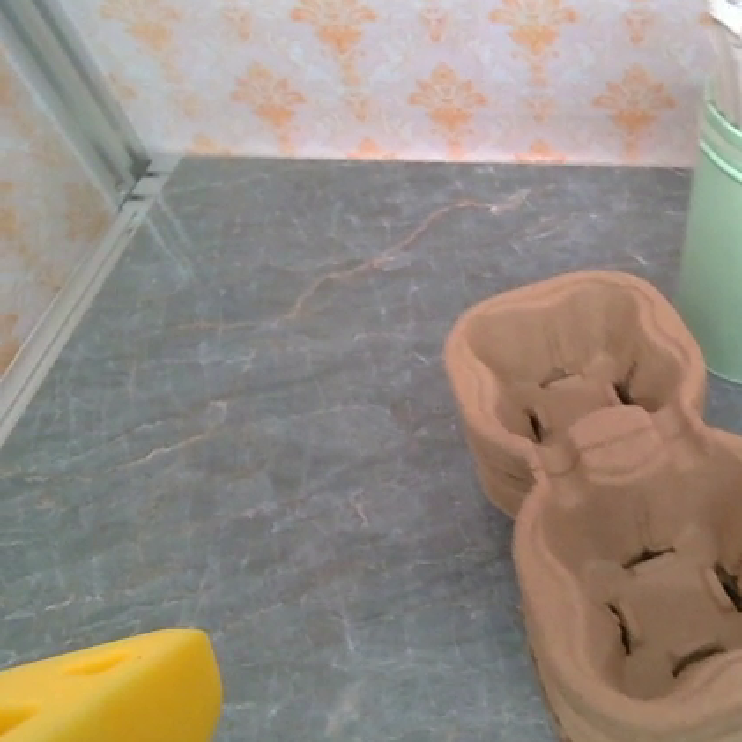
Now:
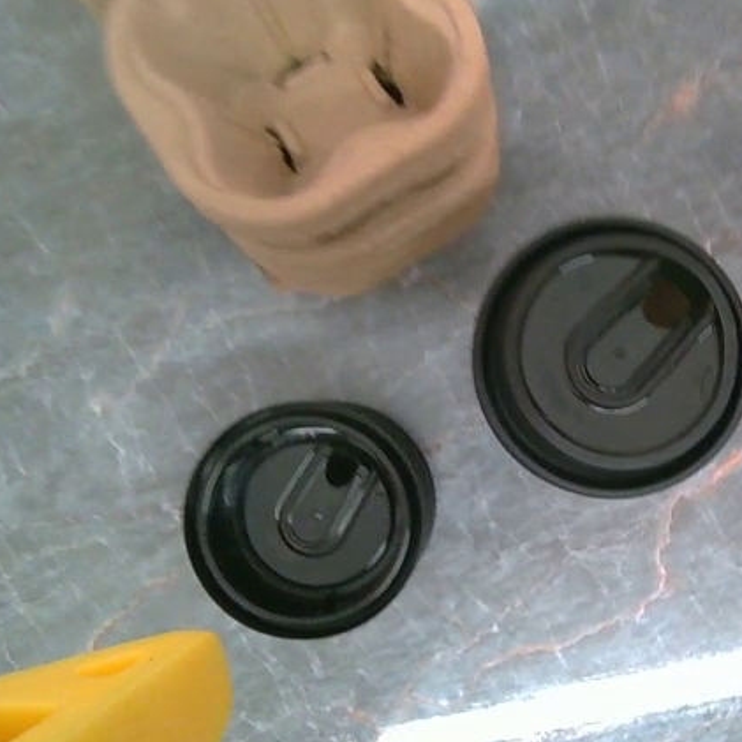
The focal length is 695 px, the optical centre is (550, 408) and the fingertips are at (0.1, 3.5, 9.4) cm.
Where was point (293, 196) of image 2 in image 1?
[656, 701]
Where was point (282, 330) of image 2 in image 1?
out of view
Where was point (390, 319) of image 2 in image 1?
out of view
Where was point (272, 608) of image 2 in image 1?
out of view
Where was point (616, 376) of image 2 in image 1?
out of view
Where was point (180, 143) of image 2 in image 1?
[563, 624]
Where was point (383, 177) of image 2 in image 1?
out of view
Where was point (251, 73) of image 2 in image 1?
[607, 555]
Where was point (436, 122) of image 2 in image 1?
out of view
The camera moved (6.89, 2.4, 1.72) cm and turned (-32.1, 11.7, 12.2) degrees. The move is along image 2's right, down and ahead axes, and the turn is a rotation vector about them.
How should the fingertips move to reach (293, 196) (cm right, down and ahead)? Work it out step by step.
Match in image 1: (656, 701)
Lens distortion: small
With the camera's turn undone = (656, 701) rotated by (32.1, -11.7, -12.2) degrees = (523, 284)
Disparity in x = 523 - 293 = 230 px
Pixels from centre = 523 - 550 = -27 px
Depth = (focal length * move right - pixels from centre * move ahead) / disparity = (695 * 6.89 - (-27) * 1.72) / 230 = (4788.55 - (-46.44)) / 230 = 4834.99 / 230 = 21.0 cm
Right of the camera = (x - centre x) * depth / focal length = (293 - 550) * 21.0 / 695 = -7.8 cm
Down from the camera = (y - centre y) * depth / focal length = (196 - 408) * 21.0 / 695 = -6.4 cm
Offset = (right, down, depth) - fingertips = (-7.8, -6.4, 21.0) - (0.1, 3.5, 9.4) = (-7.9, -9.9, 11.6) cm
Would closing now pinch that exact spot? no
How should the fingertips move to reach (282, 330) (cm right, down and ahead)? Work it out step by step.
Match in image 1: out of view, so can't triangulate
Depth by eye: about 31.6 cm
Right of the camera = (x - centre x) * depth / focal length = (282 - 550) * 31.6 / 695 = -12.2 cm
Down from the camera = (y - centre y) * depth / focal length = (330 - 408) * 31.6 / 695 = -3.5 cm
Offset = (right, down, depth) - fingertips = (-12.2, -3.5, 31.6) - (0.1, 3.5, 9.4) = (-12.3, -7.0, 22.2) cm
Would closing now pinch that exact spot? no
